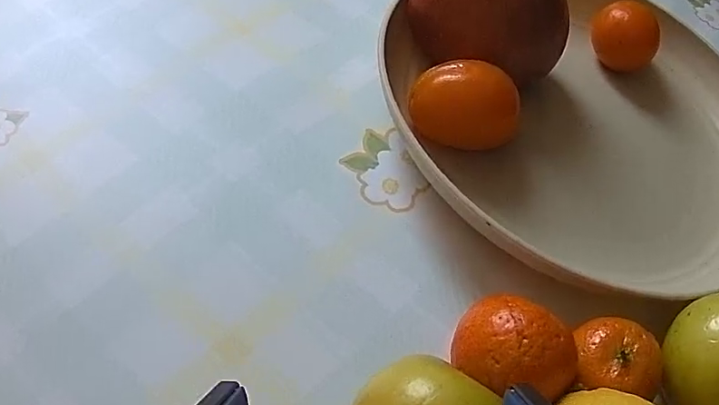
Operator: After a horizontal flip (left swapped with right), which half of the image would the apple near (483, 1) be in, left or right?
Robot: left
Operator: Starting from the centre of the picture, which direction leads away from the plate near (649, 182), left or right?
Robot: left
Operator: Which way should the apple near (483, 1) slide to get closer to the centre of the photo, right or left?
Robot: left
